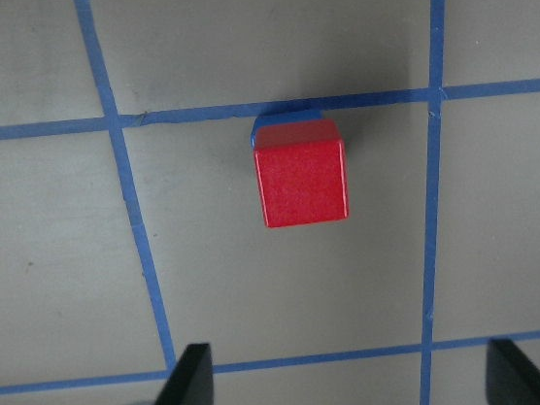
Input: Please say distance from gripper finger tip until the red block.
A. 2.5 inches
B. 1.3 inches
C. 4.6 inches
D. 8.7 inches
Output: C
